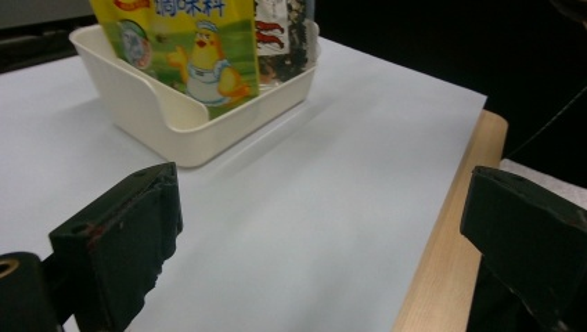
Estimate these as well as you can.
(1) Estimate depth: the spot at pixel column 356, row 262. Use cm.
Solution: 23.4 cm.
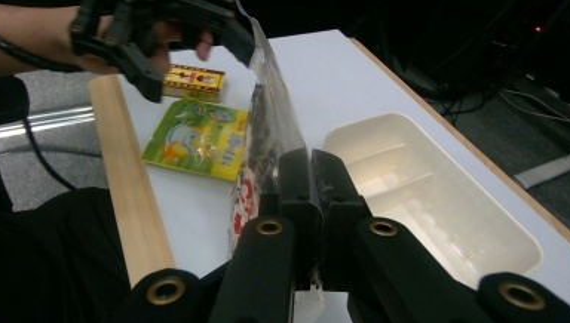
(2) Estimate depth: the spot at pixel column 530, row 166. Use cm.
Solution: 153.6 cm.
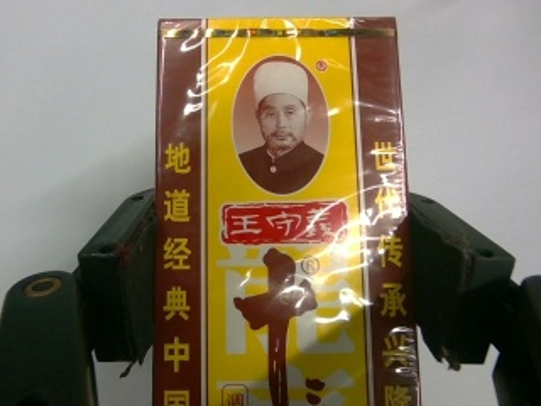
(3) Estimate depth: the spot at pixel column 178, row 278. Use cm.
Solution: 7.5 cm.
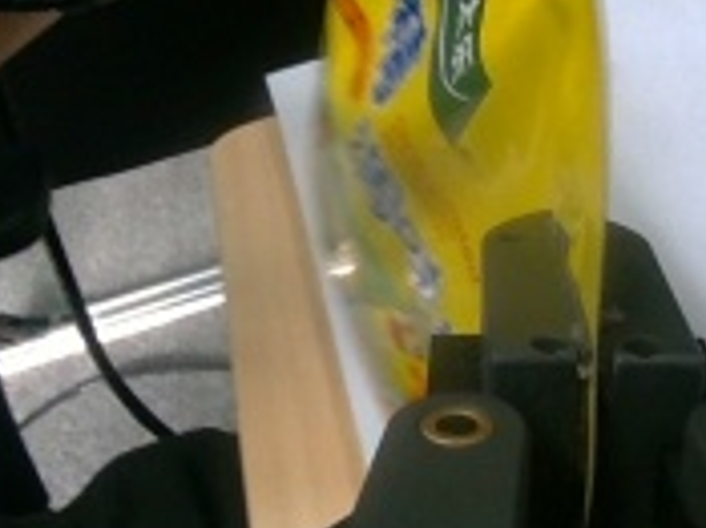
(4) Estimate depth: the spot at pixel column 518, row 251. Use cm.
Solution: 10.3 cm.
